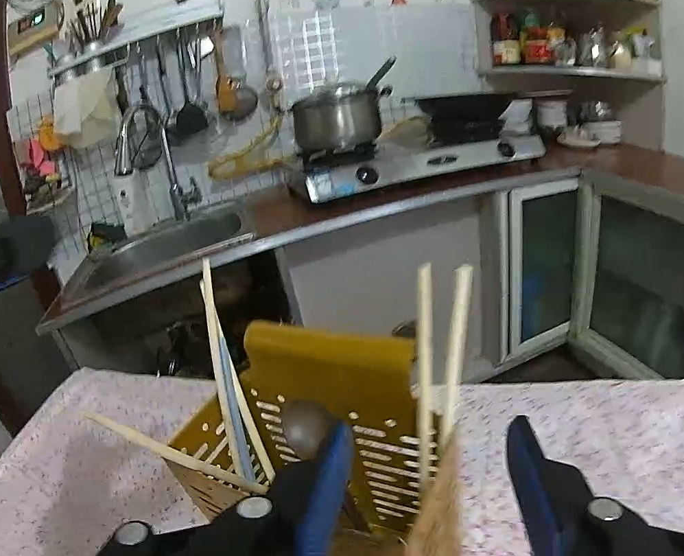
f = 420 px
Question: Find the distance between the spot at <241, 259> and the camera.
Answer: Around 105 centimetres.

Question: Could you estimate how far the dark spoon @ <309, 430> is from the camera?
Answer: Around 22 centimetres.

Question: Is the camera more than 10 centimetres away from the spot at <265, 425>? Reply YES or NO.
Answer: YES.

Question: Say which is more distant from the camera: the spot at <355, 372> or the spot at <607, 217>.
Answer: The spot at <607, 217>.

